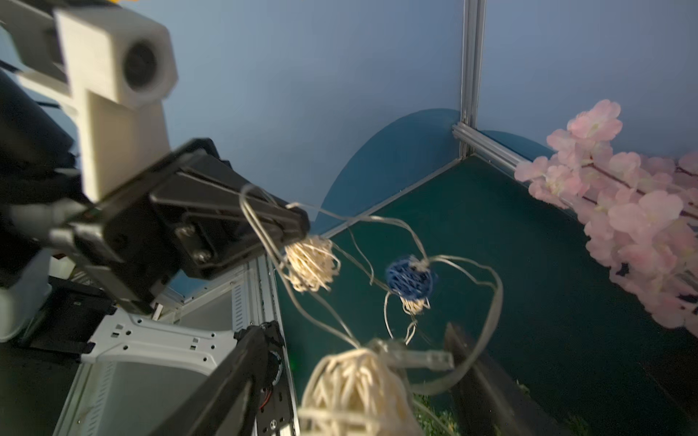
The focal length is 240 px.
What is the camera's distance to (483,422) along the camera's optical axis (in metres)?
0.07

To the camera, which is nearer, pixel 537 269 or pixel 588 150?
pixel 588 150

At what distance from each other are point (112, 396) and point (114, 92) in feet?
2.85

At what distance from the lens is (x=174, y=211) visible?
0.15 metres

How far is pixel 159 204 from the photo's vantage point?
5.50 inches

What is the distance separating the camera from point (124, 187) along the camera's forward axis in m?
0.14

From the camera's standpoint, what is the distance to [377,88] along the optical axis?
24.52 inches

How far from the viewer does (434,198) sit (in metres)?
0.75

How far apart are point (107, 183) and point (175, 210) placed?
34 mm

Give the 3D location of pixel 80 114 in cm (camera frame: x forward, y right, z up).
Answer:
(11.5, -12.7, 4.0)

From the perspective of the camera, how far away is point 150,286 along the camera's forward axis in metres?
0.15

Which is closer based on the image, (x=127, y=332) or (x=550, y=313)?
(x=127, y=332)

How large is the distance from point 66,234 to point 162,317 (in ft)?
2.65

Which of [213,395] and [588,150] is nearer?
[213,395]

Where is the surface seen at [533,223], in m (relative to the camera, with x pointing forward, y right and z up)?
(0.609, 0.458, -0.041)

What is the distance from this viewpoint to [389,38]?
0.57m

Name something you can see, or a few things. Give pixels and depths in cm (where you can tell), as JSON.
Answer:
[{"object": "cream ball", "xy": [355, 392], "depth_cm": 7.4}, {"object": "blue ball", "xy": [410, 281]}]

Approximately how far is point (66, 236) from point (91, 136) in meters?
0.05
